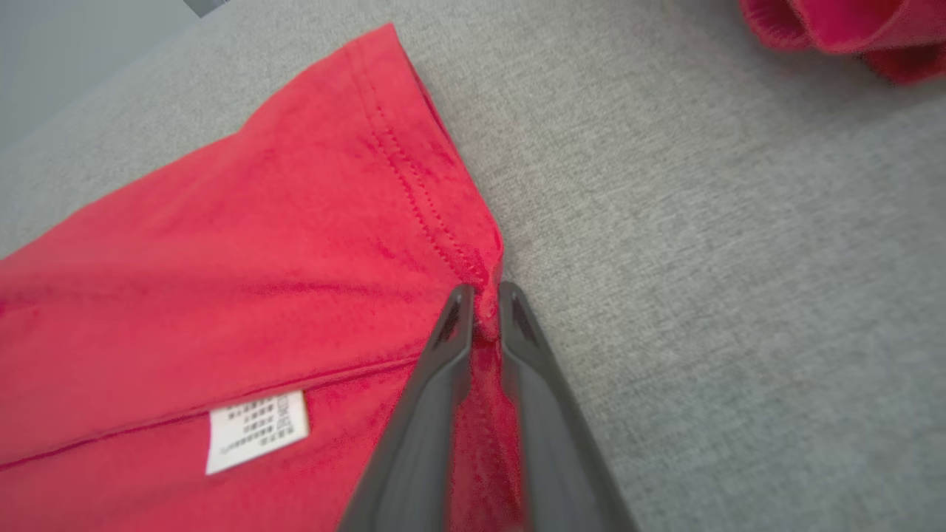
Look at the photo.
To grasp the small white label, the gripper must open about 1.5 centimetres.
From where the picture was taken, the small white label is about 9.8 centimetres away.
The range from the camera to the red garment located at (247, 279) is 11.0 centimetres.
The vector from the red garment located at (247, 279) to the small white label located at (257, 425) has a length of 4.2 centimetres.
